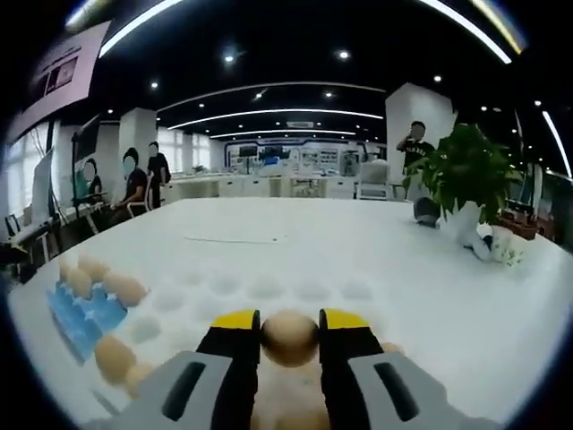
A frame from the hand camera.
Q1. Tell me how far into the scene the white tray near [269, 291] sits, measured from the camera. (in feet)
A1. About 0.8 feet

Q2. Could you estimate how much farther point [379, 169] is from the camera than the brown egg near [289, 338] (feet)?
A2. About 8.3 feet

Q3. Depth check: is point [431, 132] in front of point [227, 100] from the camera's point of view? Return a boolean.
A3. True

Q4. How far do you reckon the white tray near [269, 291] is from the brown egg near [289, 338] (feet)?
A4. About 0.6 feet

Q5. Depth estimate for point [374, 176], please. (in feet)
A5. About 8.7 feet

